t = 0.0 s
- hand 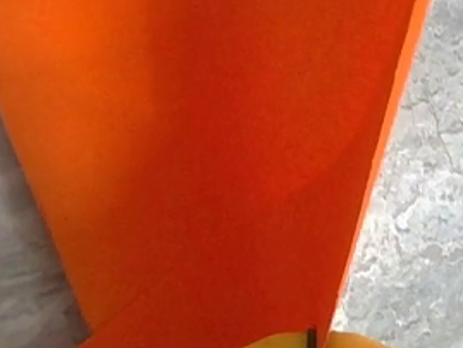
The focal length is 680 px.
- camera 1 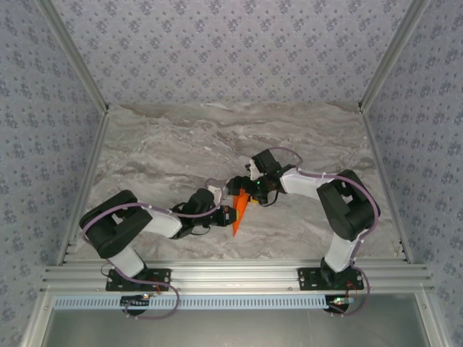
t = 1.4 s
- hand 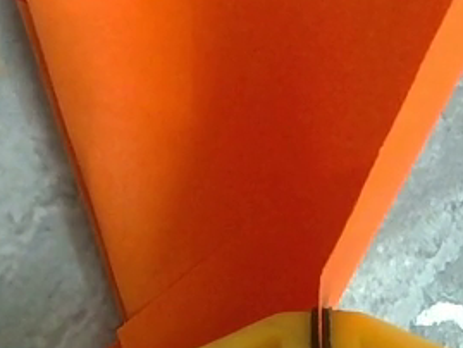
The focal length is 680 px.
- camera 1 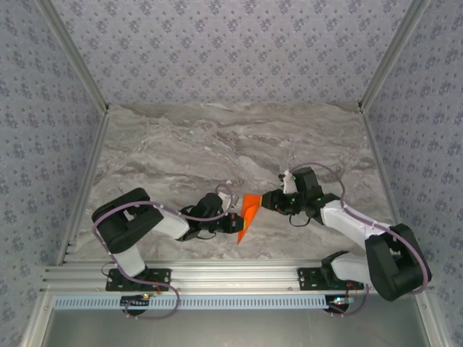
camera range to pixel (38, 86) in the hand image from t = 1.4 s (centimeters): 8
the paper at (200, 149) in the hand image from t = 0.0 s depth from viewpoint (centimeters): 11
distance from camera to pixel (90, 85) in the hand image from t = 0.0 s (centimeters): 10
